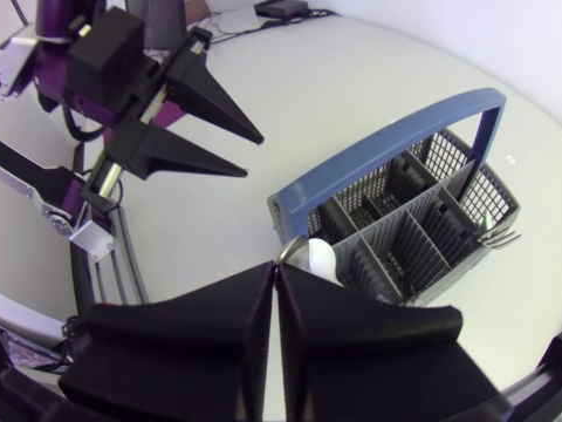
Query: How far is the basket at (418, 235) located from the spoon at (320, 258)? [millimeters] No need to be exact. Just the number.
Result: 105
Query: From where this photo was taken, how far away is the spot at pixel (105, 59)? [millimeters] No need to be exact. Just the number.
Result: 98
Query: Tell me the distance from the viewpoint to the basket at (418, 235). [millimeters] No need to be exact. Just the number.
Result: 228
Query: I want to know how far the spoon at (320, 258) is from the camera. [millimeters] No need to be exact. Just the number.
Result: 199
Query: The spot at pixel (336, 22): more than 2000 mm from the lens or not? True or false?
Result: false
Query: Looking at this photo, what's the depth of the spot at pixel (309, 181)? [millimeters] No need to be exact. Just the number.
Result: 138
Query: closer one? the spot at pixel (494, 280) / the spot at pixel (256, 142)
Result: spot at pixel (256, 142)
